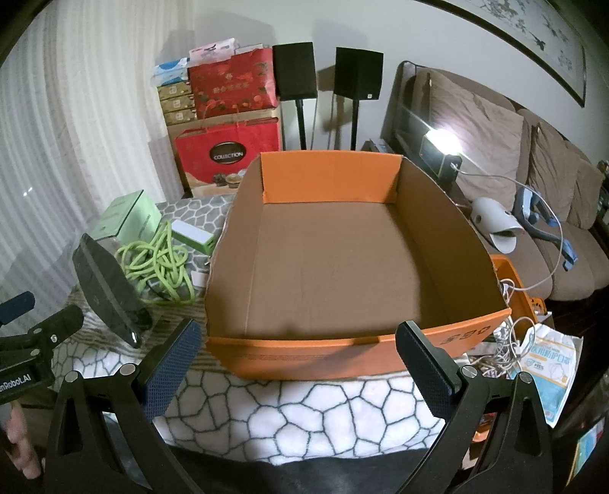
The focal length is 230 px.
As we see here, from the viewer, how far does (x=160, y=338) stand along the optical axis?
0.734 feet

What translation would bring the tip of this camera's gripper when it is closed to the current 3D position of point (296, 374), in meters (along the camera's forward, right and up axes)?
(0.042, -0.003, -0.061)

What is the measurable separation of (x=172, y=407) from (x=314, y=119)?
1174 mm

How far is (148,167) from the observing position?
0.54m

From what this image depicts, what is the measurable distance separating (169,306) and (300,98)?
2.549ft

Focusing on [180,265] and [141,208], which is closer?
[180,265]

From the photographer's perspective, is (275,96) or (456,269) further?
(275,96)

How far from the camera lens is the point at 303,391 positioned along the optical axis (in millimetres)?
187

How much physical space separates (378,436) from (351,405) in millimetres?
40

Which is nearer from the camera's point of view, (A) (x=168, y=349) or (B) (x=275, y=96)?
(A) (x=168, y=349)

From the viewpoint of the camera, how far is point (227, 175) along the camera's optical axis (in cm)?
71.0

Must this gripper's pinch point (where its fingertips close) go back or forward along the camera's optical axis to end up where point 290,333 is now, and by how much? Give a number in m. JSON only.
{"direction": "forward", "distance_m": 0.099}

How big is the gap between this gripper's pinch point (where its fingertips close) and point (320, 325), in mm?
113

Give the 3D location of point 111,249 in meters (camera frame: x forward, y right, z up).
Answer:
(0.251, -0.261, 0.005)

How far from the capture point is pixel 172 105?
601mm

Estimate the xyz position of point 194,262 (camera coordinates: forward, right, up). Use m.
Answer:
(0.307, -0.147, -0.014)

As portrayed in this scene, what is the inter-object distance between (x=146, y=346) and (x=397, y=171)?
1.447ft

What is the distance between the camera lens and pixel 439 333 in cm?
12.7

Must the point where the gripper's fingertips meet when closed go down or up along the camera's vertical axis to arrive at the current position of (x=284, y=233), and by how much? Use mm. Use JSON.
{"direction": "up", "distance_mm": 65}

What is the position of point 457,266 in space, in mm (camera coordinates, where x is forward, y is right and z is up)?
(224, 182, -15)

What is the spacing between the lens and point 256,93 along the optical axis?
599mm

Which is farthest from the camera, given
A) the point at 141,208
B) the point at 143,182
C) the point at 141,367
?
the point at 143,182

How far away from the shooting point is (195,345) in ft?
0.32

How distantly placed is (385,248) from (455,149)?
411 mm

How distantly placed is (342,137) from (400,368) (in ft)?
3.67

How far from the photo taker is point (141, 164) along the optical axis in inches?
20.00

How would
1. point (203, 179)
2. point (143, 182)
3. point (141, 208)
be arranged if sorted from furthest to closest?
point (203, 179) → point (143, 182) → point (141, 208)
